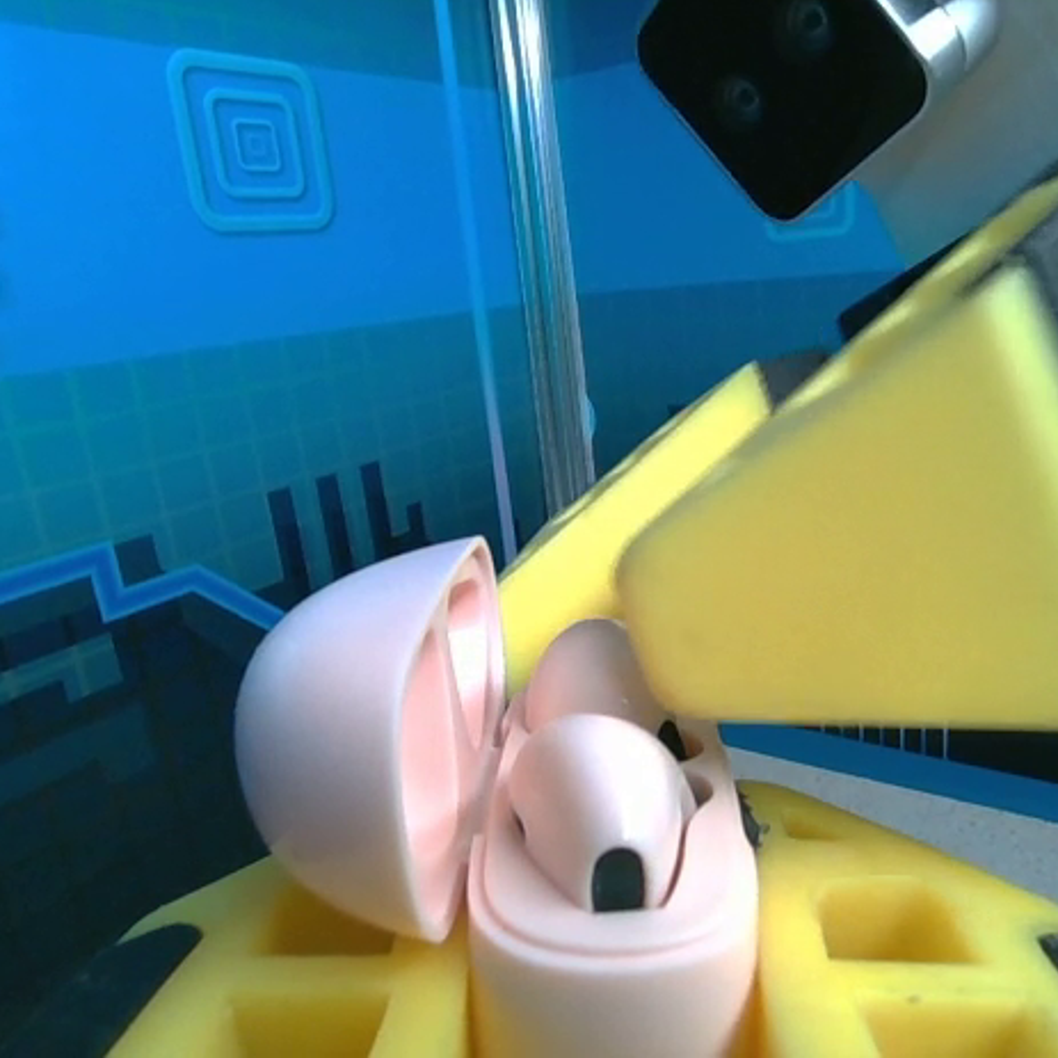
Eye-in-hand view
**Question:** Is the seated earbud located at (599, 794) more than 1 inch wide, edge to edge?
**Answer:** no

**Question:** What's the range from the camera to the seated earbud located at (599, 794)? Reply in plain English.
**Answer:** Along the camera's viewing axis, the seated earbud located at (599, 794) is 2.3 inches out.

